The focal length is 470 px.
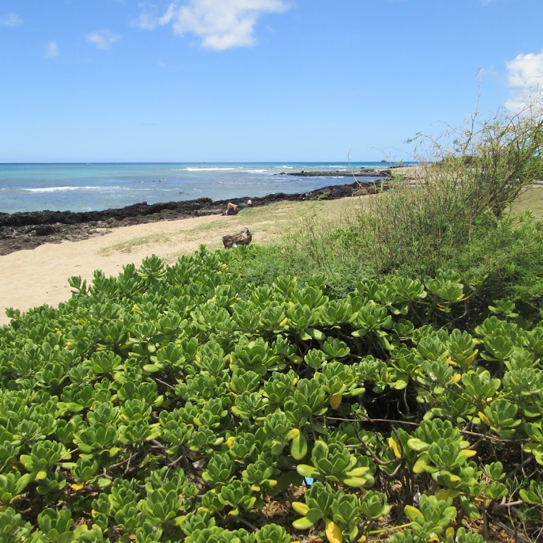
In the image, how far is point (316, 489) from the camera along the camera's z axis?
159 cm

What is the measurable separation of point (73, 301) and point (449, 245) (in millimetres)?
2738

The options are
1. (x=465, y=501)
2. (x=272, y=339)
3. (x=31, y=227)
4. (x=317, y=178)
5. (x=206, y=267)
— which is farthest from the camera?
(x=317, y=178)

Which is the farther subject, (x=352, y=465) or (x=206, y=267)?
(x=206, y=267)

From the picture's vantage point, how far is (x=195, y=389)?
204cm

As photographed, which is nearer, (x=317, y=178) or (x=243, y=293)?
(x=243, y=293)

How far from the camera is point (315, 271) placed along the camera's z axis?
133 inches

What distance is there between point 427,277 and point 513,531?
5.25ft

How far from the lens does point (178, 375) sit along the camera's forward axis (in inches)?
93.9

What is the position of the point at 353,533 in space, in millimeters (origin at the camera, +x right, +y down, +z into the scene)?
(266, 845, 1513)

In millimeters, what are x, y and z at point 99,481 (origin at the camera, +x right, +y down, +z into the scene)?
(-650, 793, 1770)

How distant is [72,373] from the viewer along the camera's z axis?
220cm

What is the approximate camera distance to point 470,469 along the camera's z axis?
1.61 metres

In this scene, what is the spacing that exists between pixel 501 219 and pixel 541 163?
82 centimetres

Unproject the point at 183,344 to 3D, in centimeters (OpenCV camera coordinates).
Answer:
(-44, 37, 235)

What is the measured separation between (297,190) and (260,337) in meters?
36.1

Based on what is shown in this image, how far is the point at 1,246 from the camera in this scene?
51.0 ft

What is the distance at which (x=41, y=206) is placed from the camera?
28.4 metres

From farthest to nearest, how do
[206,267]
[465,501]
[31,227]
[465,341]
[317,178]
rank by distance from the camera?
[317,178] → [31,227] → [206,267] → [465,341] → [465,501]

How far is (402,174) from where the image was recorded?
554 centimetres

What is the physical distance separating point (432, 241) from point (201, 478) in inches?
93.0

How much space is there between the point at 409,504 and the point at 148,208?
74.3ft

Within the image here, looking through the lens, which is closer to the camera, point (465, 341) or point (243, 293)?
point (465, 341)
